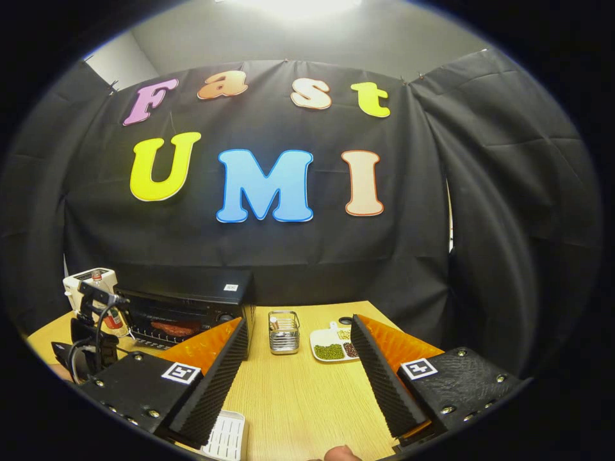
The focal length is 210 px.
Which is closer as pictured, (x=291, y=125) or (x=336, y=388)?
(x=336, y=388)

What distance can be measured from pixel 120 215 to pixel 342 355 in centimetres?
97.5

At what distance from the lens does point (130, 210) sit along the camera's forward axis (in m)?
0.600

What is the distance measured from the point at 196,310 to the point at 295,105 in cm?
87.7

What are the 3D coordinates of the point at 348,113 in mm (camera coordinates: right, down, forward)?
(184, -578, 745)

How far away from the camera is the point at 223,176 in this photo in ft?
2.185

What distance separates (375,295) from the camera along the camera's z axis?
75.0 centimetres

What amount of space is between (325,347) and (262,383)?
0.608 feet

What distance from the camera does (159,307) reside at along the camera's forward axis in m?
0.326

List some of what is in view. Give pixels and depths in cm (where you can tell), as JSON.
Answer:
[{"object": "white tray", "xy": [226, 435]}, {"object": "oven", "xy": [184, 314], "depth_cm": 33.4}]

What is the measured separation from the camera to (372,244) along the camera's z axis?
746mm

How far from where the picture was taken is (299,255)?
0.709 meters

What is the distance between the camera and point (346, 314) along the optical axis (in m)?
0.623

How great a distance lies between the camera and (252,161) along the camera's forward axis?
26.72 inches

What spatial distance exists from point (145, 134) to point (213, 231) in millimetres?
627

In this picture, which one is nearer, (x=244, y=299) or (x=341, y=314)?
(x=244, y=299)

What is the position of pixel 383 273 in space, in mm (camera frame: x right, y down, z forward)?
(302, 191, 757)

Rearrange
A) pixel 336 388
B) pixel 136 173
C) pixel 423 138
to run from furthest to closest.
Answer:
1. pixel 423 138
2. pixel 136 173
3. pixel 336 388
